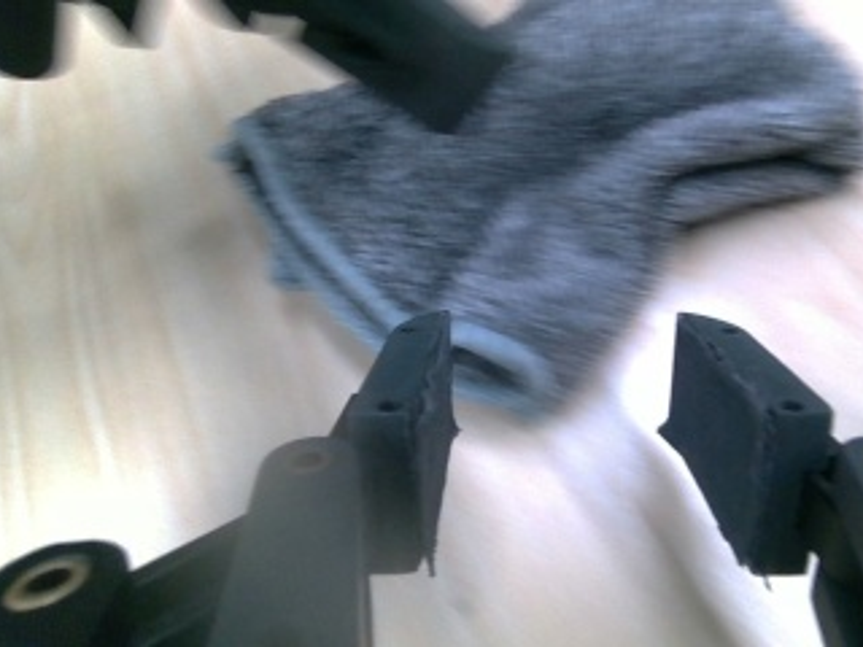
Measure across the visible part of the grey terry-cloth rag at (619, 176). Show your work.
Actual size ≈ 14.2 cm
Opposite edges: (319, 291), (855, 86)
Size in pixels = sqrt((855 - 319)^2 + (291 - 86)^2) = 574 px
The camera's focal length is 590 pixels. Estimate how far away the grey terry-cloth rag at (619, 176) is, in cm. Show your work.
Depth = focal length * actual size / size in pixels = 590 * 14.2 / 574 = 14.6 cm
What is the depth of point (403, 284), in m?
0.140
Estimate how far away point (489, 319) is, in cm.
12.7
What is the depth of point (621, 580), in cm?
12.2
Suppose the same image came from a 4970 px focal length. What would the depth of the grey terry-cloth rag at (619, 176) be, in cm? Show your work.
Depth = focal length * actual size / size in pixels = 4970 * 14.2 / 574 = 123.0 cm
